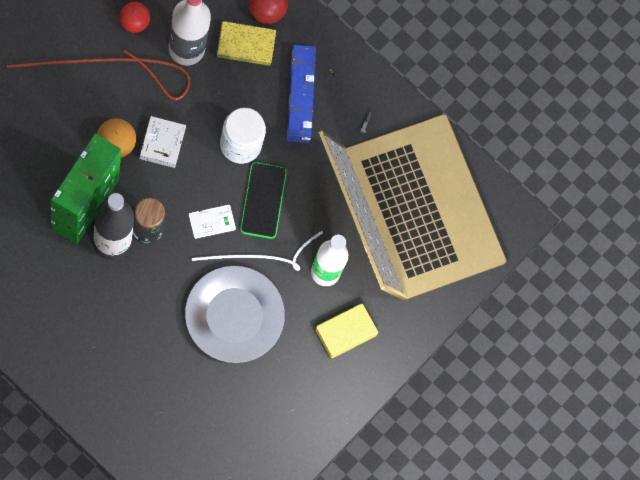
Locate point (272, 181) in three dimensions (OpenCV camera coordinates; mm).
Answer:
(-97, -119, 4981)

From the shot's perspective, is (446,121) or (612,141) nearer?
(446,121)

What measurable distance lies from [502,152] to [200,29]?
1274 millimetres

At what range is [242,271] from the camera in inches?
193.65

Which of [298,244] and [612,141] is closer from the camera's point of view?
[298,244]

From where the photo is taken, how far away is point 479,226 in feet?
16.397

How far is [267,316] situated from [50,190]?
0.507 m

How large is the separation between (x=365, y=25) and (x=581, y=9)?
1.772 ft

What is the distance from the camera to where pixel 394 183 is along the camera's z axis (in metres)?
5.002

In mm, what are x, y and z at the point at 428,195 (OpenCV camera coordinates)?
(222, -91, 5003)

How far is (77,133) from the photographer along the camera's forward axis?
4.973 metres

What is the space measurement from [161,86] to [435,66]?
1123mm

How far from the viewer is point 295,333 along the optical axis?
4.911 metres

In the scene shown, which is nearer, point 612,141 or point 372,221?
point 372,221

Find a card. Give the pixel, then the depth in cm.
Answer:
(212, 221), 495.3 cm

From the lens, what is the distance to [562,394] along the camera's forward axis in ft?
18.928

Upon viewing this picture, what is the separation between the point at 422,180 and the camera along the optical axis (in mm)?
5010

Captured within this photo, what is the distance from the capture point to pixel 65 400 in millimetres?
4827

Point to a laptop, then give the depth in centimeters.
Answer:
(416,207), 499.3 centimeters
